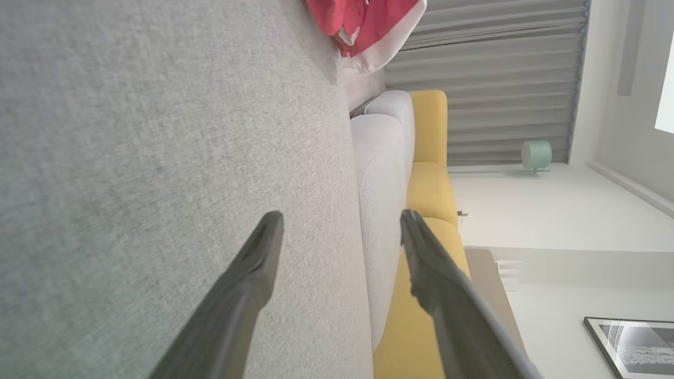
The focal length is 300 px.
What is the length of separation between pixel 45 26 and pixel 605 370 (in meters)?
2.090

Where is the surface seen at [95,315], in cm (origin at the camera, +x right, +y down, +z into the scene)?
(-7.9, 4.1, 9.3)

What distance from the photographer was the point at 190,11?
0.127 metres

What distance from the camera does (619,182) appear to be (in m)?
2.690

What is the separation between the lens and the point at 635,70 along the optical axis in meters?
2.681

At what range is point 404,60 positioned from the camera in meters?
3.483

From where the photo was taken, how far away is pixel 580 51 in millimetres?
2994

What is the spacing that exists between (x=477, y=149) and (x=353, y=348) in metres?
3.775

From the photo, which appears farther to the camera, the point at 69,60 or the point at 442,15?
the point at 442,15

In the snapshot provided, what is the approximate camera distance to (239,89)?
15.5 cm

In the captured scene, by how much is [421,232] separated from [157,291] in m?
0.101

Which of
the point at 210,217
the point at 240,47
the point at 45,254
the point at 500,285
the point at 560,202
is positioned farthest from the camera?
the point at 560,202

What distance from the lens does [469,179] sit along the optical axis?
10.583 ft

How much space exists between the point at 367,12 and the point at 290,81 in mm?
124

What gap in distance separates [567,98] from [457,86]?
1.175 m

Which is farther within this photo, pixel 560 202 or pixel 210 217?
pixel 560 202

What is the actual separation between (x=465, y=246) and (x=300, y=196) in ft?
6.676

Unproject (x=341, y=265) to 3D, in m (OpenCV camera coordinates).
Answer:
(0.005, 0.080, 0.310)

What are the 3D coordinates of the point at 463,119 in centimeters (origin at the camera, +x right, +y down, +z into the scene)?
(152.4, -84.5, 354.9)

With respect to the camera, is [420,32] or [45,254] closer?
[45,254]

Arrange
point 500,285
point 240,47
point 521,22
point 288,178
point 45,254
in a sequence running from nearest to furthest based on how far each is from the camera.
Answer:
point 45,254 → point 240,47 → point 288,178 → point 500,285 → point 521,22

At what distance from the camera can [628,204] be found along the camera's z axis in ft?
7.544

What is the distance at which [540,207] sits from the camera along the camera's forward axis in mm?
2425
